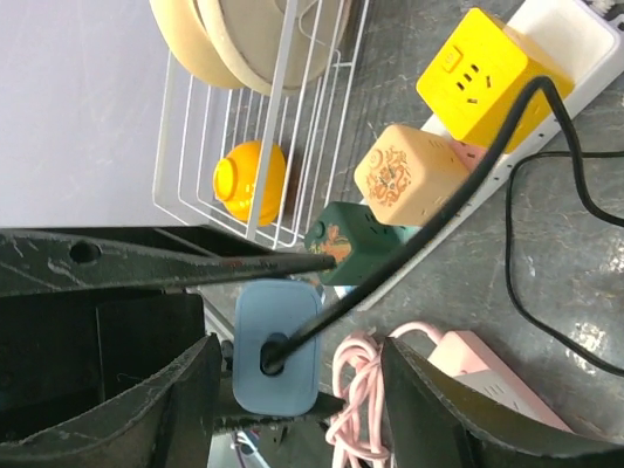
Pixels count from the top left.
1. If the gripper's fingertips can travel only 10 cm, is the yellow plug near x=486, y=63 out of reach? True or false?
True
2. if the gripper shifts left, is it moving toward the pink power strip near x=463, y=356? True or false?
False
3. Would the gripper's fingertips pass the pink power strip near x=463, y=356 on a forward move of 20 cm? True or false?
True
